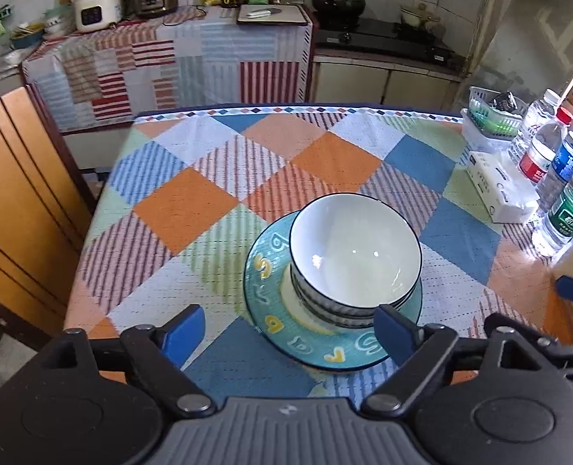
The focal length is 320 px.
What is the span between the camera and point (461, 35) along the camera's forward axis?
3.995 feet

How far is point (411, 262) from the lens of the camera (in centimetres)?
27.4

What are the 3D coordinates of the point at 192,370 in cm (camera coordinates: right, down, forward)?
(-10.2, 15.1, 32.0)

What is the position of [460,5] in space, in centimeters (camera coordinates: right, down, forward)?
(89.7, -117.5, 117.2)

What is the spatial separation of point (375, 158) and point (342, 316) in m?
0.381

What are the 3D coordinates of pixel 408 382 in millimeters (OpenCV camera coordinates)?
(29, 36, 67)

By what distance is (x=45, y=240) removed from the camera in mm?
512

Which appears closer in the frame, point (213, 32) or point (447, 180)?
point (447, 180)

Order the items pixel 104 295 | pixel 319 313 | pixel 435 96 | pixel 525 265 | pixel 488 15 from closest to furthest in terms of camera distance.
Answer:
1. pixel 319 313
2. pixel 104 295
3. pixel 525 265
4. pixel 488 15
5. pixel 435 96

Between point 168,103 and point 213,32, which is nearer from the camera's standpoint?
point 213,32

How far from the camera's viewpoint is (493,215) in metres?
0.470

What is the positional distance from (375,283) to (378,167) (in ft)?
1.062

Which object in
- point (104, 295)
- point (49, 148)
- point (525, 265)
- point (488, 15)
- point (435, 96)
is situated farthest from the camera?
point (435, 96)

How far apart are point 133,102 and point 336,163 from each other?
117.1 centimetres

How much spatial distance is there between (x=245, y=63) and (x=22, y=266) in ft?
3.729

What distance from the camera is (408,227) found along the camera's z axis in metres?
0.291

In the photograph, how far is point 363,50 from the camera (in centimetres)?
125.1

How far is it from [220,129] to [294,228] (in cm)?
39.1

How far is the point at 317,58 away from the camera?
4.019 feet

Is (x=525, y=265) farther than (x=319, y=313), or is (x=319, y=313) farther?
(x=525, y=265)

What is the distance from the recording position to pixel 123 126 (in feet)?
4.454

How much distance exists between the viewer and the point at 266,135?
585mm

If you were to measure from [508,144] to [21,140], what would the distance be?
3.192 ft
